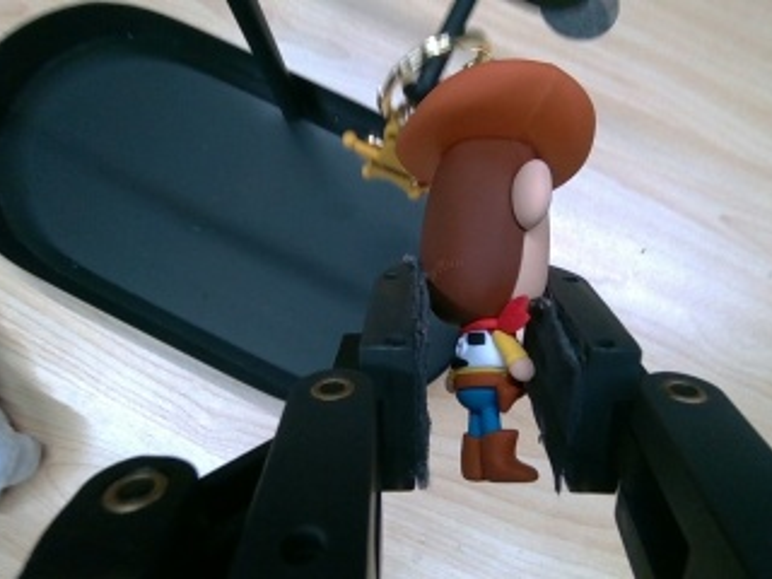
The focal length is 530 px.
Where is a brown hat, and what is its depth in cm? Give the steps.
Pixel: (510, 100)
Edges: (409, 119), (595, 126)
Size in the image = √((595 - 409)² + (126 - 119)²) = 186 px
True size ≈ 3.5 cm
Depth = focal length · true size / size in the image = 530 · 3.5 / 186 = 10.0 cm
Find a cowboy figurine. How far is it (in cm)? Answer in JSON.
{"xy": [495, 138], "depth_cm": 9.8}
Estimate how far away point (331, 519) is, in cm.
5.3
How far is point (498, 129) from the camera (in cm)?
9.7
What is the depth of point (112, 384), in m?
0.284
